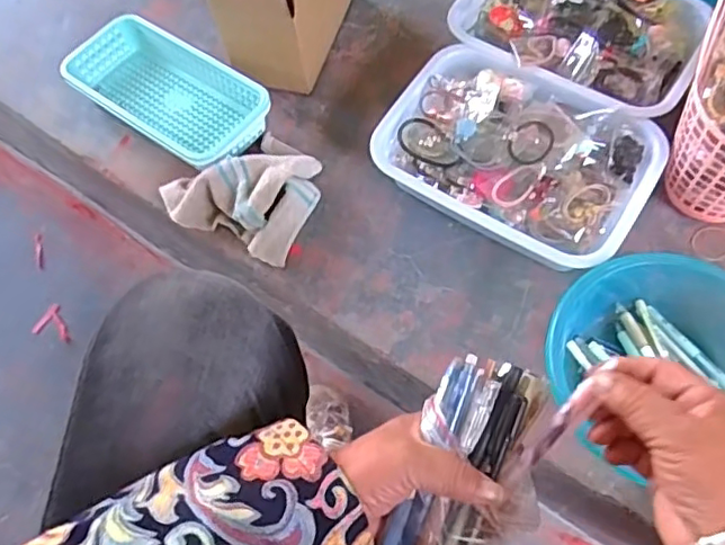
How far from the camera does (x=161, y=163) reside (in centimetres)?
82.1

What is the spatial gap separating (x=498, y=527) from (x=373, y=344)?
0.342 m

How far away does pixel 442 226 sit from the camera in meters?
0.767

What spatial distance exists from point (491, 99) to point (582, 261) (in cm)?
21.4

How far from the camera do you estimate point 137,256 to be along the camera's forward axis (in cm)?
96.2

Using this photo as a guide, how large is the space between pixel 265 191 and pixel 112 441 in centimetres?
39.0

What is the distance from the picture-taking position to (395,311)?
2.390 feet

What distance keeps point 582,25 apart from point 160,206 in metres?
0.544

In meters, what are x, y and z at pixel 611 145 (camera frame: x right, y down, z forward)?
(0.274, -0.139, 0.721)

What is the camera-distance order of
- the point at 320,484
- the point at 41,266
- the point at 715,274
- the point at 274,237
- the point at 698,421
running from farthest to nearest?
the point at 41,266, the point at 274,237, the point at 715,274, the point at 320,484, the point at 698,421

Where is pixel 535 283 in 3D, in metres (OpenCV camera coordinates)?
(0.192, 0.012, 0.727)

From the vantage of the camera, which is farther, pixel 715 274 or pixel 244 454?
pixel 715 274

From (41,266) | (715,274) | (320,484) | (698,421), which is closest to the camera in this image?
(698,421)

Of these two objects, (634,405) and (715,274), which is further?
(715,274)

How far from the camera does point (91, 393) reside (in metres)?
0.408

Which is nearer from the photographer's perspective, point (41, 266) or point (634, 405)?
point (634, 405)

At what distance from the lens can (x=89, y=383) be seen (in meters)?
0.413

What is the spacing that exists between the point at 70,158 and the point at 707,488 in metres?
0.819

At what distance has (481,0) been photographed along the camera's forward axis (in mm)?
825

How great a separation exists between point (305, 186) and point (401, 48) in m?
0.265

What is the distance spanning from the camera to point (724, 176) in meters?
0.646

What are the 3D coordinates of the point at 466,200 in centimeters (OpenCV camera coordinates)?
(11.4, -7.8, 71.6)

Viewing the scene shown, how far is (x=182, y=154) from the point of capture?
2.507 ft
